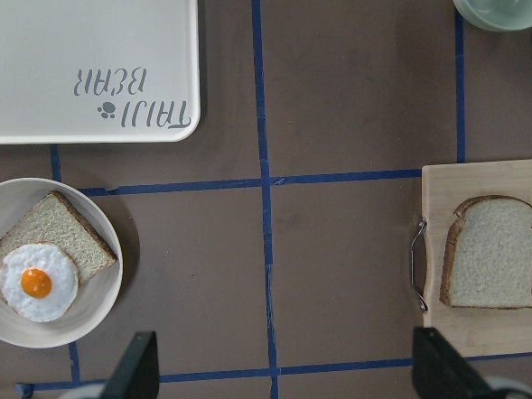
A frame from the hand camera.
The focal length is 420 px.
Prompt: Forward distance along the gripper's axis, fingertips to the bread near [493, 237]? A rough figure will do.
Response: 33 cm

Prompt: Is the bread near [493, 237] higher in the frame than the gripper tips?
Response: Yes

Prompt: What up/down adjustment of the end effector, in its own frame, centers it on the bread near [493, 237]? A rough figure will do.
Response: Down 4 cm

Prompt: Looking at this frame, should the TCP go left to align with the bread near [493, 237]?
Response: No

